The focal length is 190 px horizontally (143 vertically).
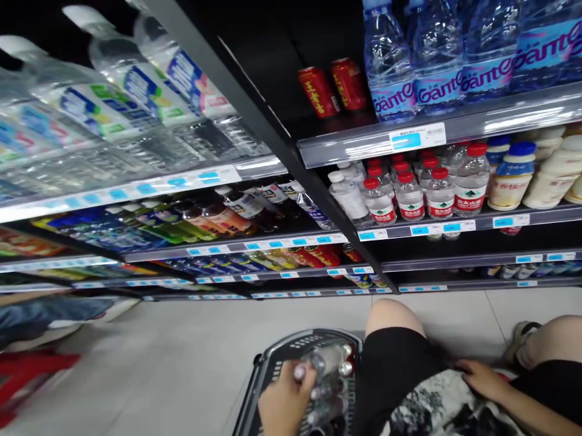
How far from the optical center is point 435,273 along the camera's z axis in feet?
2.552

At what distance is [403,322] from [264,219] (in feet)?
1.940

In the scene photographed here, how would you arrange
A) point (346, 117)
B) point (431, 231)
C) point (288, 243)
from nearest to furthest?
1. point (431, 231)
2. point (346, 117)
3. point (288, 243)

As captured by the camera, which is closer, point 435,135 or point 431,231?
point 435,135

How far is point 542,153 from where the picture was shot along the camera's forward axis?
22.0 cm

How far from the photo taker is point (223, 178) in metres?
0.440

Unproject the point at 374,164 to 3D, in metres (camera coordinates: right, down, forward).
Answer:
(0.197, -0.182, 0.451)

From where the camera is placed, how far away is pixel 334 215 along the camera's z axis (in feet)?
1.451

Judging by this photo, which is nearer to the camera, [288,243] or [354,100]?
[354,100]

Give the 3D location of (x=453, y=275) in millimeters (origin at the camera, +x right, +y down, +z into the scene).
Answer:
(754, 389, 737)

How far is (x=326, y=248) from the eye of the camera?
2.443 ft

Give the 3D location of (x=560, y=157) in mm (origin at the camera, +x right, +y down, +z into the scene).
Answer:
(443, -144, 177)

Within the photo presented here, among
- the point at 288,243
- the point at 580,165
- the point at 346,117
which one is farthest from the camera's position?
the point at 288,243

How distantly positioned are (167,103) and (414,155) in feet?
1.653

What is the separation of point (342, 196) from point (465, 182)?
11.46 inches

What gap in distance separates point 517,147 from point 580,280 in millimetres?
1060

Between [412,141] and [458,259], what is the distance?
718mm

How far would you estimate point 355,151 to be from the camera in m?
0.291

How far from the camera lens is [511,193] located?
26.3cm

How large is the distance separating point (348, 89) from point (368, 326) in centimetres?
78.3

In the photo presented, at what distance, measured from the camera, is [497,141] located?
26.4cm

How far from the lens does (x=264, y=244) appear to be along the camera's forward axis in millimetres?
679

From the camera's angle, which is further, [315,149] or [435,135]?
[315,149]
